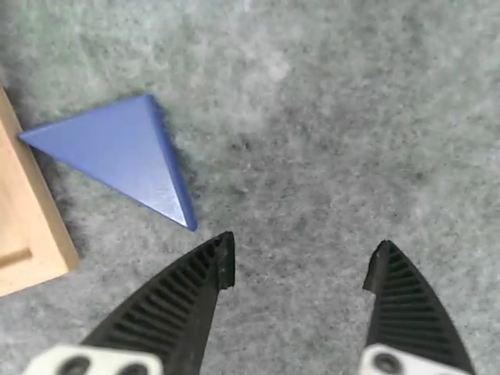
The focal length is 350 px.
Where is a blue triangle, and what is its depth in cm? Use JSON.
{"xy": [126, 160], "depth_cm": 12.2}
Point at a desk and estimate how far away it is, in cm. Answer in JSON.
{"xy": [312, 117], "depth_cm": 12.9}
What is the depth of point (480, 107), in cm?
13.1
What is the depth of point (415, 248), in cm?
13.8
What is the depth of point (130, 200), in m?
0.132
